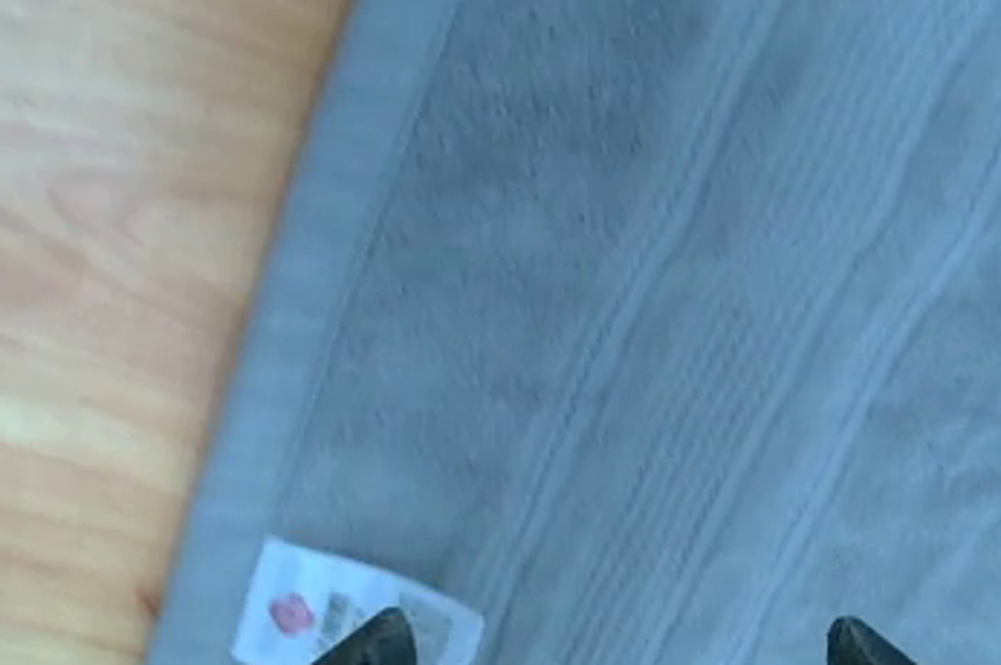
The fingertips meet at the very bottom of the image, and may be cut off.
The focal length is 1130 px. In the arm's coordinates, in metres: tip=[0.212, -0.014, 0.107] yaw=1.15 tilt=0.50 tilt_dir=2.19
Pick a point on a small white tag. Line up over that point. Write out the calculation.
Small white tag: pixel (308, 599)
Where the gripper would land: (496, 388)
Gap right in the image ≈ -0.043 m
Gap up in the image ≈ -0.046 m
Image right, in the arm's axes = (cos(yaw), sin(yaw)) = (cos(1.15), sin(1.15)) = (0.408, 0.913)
Image up, in the arm's axes = (-sin(yaw), cos(yaw)) = (-0.913, 0.408)
Move = gap right * image right + gap up * image up = -0.043 * (0.408, 0.913) + (-0.046) * (-0.913, 0.408) = (0.024, -0.058) m
Goal = tip + move = (0.212, -0.014) + (0.024, -0.058) = (0.236, -0.072) m
Length of the move = sqrt(0.024^2 + (-0.058)^2) = 0.063 m
Lined up already (within 0.02 m)? 0.063 >= 0.02, so no
